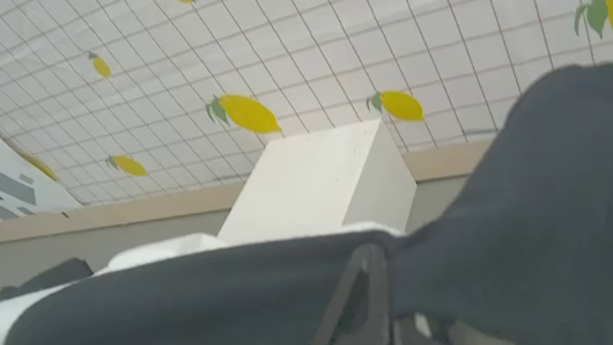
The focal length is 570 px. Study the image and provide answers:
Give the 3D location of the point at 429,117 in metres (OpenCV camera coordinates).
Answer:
(0.183, -0.080, 0.834)

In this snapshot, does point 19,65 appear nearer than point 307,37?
No

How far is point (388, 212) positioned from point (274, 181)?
0.18m

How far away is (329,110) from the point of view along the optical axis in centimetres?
89.4

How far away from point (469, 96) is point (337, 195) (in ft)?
0.75

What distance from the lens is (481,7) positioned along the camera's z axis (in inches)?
27.15

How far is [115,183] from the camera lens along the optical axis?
123.9cm

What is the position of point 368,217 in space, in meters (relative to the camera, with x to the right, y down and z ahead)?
(0.088, 0.063, 0.792)

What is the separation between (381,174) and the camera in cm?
84.2

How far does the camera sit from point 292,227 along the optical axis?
78.1 cm

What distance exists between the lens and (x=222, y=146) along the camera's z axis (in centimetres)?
104.0

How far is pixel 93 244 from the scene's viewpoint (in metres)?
1.37

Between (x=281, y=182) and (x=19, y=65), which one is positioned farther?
(x=19, y=65)

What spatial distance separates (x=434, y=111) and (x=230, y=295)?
26.51 inches

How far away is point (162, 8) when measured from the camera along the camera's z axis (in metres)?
0.86

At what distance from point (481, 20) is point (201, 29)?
403 millimetres

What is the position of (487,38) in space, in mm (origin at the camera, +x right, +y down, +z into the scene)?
(231, -169, 716)

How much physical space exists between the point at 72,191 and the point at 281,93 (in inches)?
25.58

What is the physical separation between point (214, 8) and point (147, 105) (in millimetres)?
267

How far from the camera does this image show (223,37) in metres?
0.86
